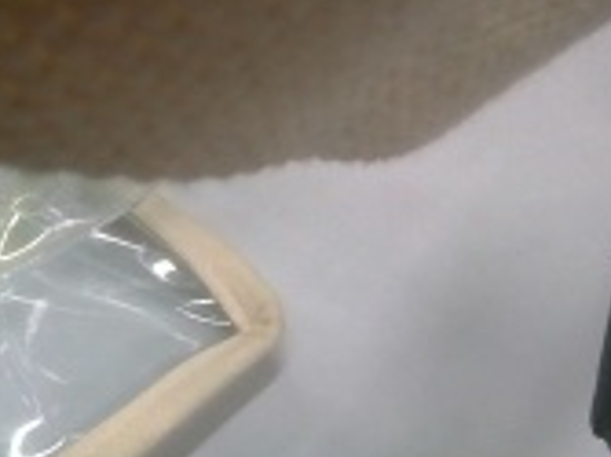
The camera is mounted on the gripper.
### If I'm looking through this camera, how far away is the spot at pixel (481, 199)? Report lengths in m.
Its depth is about 0.238 m.

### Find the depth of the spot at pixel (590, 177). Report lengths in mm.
The depth is 263 mm.

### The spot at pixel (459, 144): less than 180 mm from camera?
No.

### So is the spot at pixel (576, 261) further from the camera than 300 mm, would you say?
No.

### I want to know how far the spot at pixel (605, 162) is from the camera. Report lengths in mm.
Around 272 mm.

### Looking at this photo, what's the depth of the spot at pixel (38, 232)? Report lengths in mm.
The spot at pixel (38, 232) sits about 164 mm away.

